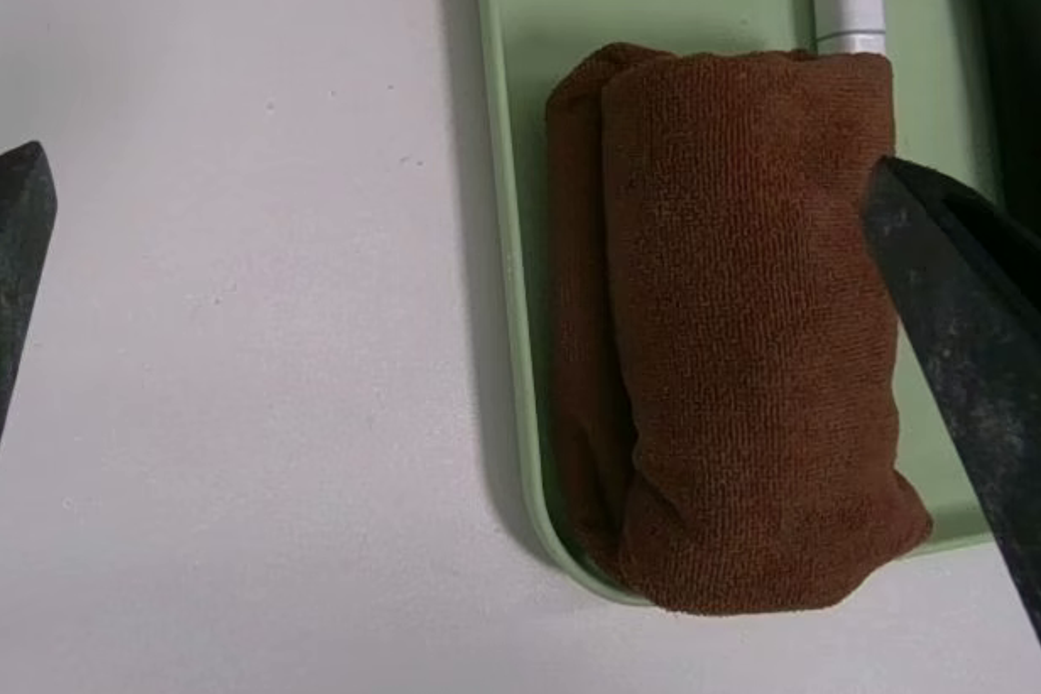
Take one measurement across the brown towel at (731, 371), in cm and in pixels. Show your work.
Actual size ≈ 12.4 cm
Edges: (703, 57), (753, 612)
Size in the image = √((753 - 703)² + (612 - 57)²) = 557 px
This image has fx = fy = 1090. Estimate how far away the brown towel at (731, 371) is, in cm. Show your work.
Depth = focal length · actual size / size in the image = 1090 · 12.4 / 557 = 24.3 cm
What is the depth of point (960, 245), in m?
0.102
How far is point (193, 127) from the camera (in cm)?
26.6
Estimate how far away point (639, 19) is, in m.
0.297
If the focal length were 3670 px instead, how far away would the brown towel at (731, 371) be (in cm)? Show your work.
Depth = focal length · actual size / size in the image = 3670 · 12.4 / 557 = 81.7 cm
